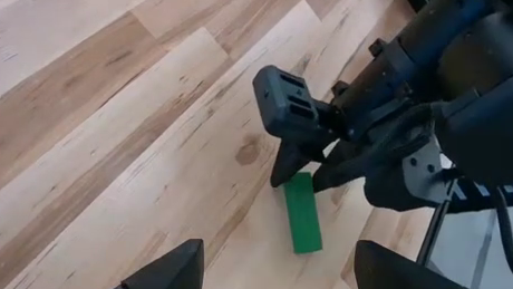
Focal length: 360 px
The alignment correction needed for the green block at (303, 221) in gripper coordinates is 36 millimeters to the right and 84 millimeters down.
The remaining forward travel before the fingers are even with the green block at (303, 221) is 214 millimeters.
